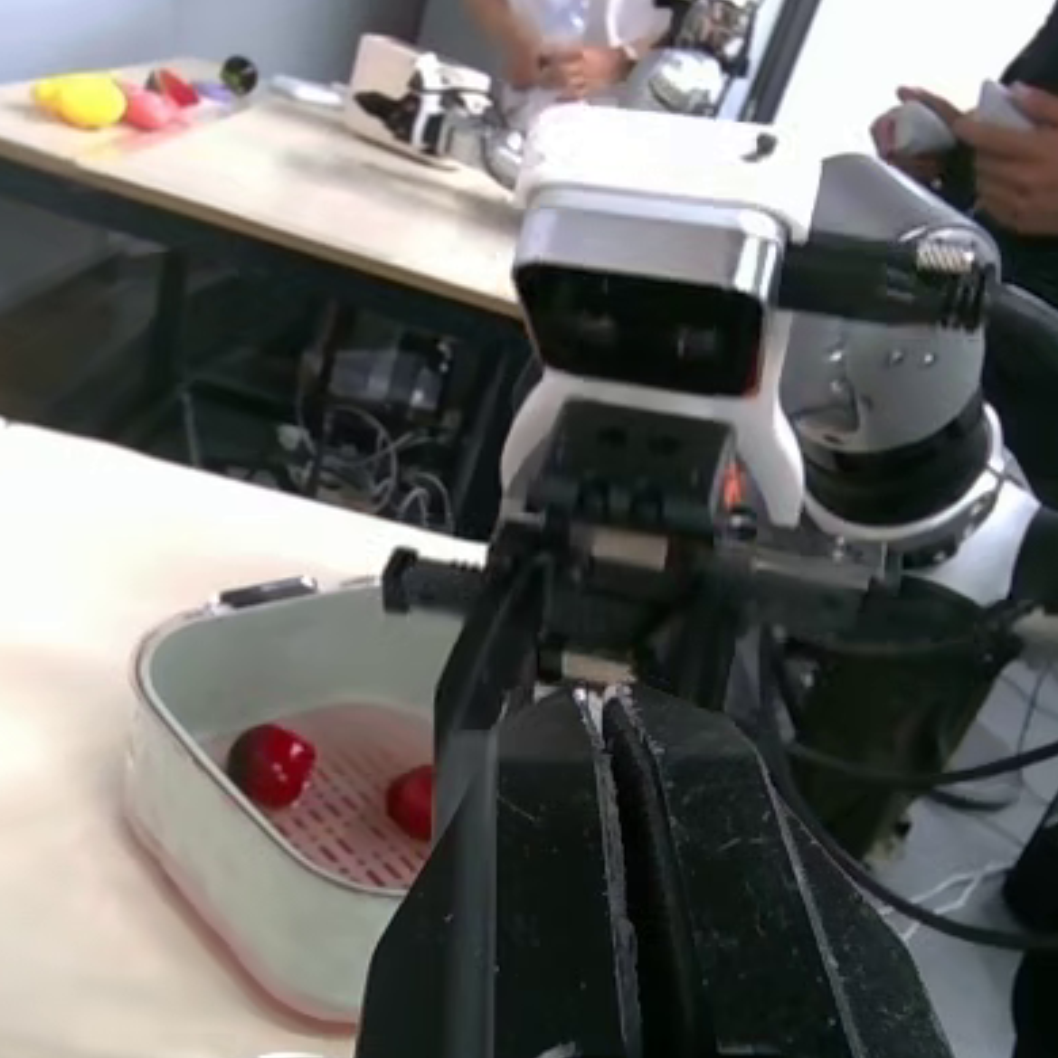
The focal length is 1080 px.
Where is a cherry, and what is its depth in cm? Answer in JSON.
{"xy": [269, 763], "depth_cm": 37.4}
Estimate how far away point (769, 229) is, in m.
0.167
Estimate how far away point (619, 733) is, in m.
0.080
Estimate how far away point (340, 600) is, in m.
0.415
